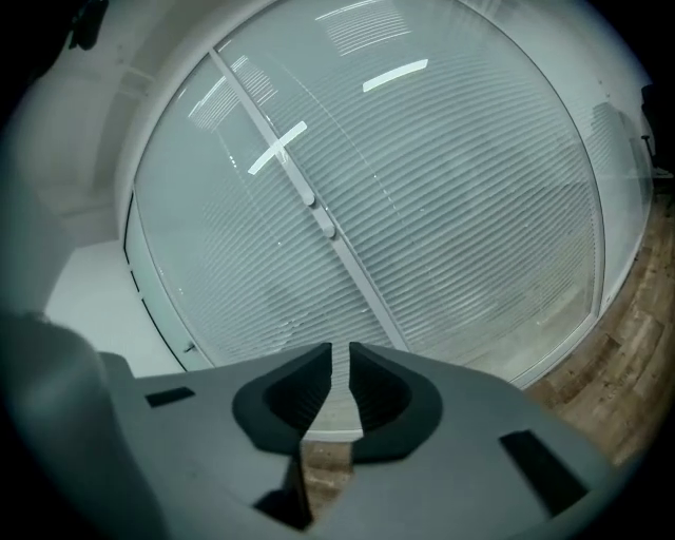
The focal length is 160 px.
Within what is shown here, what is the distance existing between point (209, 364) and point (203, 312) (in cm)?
50.0

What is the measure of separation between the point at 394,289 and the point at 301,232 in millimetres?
341

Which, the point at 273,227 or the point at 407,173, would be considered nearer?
the point at 407,173

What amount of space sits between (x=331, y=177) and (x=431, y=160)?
0.936 ft

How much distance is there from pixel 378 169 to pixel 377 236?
189 millimetres

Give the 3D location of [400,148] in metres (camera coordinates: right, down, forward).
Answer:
(0.169, -0.329, 0.361)

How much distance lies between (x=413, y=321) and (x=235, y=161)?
842 mm

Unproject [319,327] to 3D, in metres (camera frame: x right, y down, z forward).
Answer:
(-0.073, 0.223, 0.572)

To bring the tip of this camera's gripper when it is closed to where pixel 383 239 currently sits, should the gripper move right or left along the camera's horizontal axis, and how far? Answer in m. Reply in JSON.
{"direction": "right", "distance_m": 0.134}

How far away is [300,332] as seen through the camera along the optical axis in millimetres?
598

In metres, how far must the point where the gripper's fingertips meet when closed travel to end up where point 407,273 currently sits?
0.406

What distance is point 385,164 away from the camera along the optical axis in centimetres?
38.2

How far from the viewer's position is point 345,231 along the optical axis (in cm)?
45.4

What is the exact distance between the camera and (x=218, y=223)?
1.769ft

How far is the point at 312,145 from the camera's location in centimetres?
40.2

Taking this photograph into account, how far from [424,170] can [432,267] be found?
0.276 metres

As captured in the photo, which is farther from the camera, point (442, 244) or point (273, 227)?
point (273, 227)

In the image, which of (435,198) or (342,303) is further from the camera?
(342,303)

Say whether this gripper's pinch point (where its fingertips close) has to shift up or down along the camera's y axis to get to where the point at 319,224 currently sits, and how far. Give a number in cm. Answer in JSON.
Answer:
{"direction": "up", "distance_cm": 18.3}

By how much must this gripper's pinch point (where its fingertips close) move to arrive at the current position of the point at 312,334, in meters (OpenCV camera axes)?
(-0.094, 0.208, 0.481)

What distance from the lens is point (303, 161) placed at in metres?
0.421

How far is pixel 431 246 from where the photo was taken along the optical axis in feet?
1.365

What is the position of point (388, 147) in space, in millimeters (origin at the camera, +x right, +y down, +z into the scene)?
(138, -332, 366)

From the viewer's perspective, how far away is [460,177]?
345 millimetres

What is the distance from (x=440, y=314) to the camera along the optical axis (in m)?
0.460
